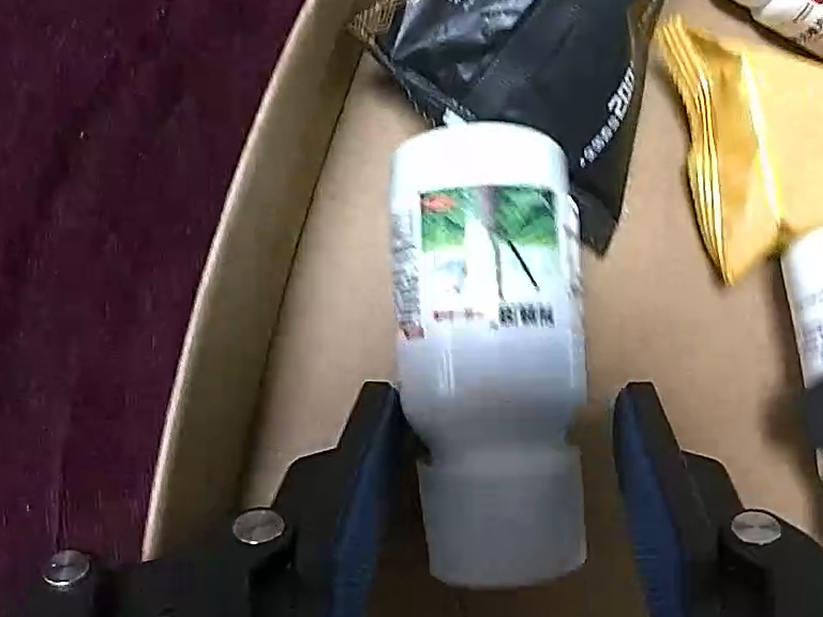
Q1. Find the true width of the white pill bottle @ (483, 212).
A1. 3.2 centimeters

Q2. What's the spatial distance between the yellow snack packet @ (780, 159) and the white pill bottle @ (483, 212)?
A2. 8.3 centimeters

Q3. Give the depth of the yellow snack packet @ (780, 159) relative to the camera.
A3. 14.8 centimeters

